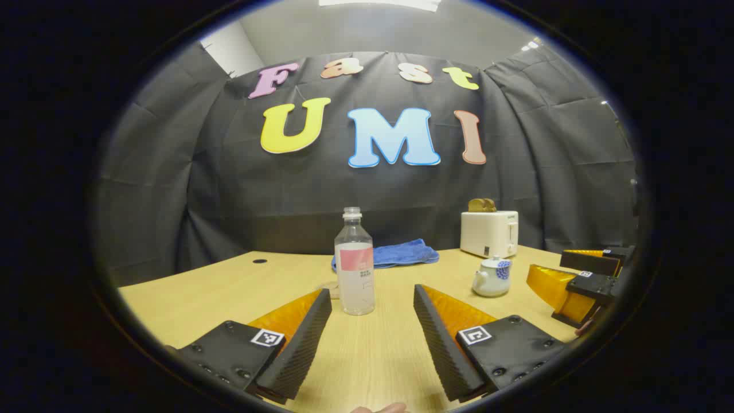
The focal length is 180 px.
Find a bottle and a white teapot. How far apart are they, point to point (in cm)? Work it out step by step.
Bottle: pixel (352, 241), depth ≈ 28.1 cm
White teapot: pixel (490, 285), depth ≈ 25.8 cm
Difference in the image plane ≈ 27.3 cm
Depth difference = 28.1 - 25.8 = 2.3 cm
Straight-line distance = sqrt(difference in the image plane^2 + depth difference^2) = sqrt(27.3^2 + 2.3^2) = 27.4 cm
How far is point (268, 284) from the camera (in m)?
0.403
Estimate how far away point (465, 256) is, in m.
0.575
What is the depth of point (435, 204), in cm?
70.3
